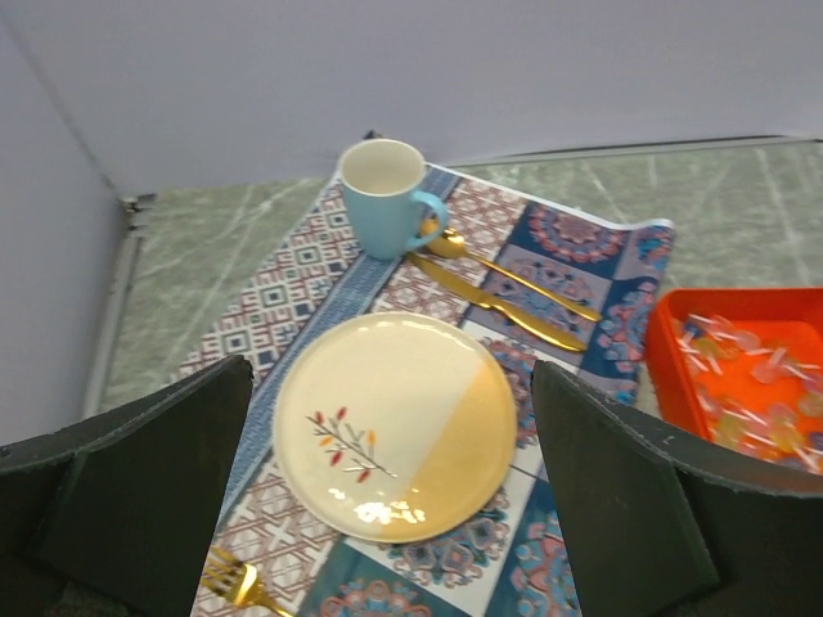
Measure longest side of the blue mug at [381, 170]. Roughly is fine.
Around 12 cm.
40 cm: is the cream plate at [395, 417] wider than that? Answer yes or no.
No.
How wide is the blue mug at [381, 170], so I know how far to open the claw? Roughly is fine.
Around 8 cm.
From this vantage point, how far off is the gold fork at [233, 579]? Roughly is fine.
Around 37 cm.
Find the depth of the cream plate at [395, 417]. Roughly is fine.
Around 44 cm.
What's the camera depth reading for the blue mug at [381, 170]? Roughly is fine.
Around 51 cm.
